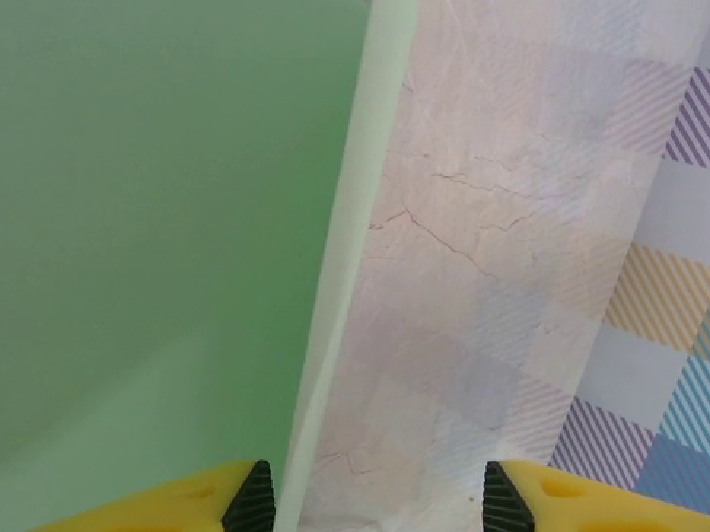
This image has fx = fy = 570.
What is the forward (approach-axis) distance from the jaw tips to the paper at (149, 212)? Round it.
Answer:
3 centimetres.
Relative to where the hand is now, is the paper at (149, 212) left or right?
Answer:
Left.
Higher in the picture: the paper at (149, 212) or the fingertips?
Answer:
The paper at (149, 212).
